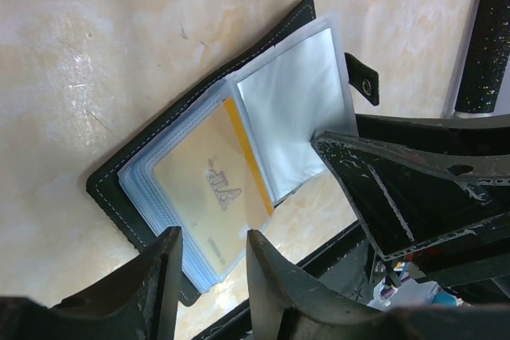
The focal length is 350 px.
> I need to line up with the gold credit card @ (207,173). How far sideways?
left: 0.2 cm
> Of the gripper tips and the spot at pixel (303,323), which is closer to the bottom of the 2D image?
the spot at pixel (303,323)
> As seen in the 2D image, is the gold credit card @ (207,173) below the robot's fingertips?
no
